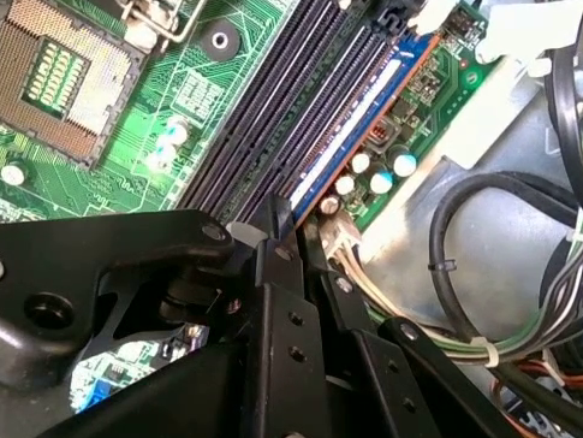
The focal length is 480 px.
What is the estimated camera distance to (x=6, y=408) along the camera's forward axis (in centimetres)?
6.0

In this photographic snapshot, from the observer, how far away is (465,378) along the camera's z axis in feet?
0.354

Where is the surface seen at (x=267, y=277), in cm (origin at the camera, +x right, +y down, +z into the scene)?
(-0.6, 1.3, 10.8)

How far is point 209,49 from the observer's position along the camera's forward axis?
0.147 meters

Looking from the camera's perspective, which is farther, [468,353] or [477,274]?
[477,274]

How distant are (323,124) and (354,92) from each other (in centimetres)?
1.4

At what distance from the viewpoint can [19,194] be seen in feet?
0.523

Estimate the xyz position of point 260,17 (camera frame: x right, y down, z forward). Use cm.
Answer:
(-1.0, -6.0, 14.5)

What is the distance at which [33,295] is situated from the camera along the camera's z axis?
67 millimetres

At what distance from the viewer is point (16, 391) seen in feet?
0.207

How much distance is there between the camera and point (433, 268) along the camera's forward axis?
0.191 meters

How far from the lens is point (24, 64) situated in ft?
0.460

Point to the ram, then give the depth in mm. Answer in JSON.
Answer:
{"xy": [361, 114], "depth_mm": 150}

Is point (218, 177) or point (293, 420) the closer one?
point (293, 420)

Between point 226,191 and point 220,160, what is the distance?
1.1 centimetres

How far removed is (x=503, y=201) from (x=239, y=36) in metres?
0.127

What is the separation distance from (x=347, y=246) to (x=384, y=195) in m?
0.030

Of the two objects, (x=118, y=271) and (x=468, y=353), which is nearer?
(x=118, y=271)
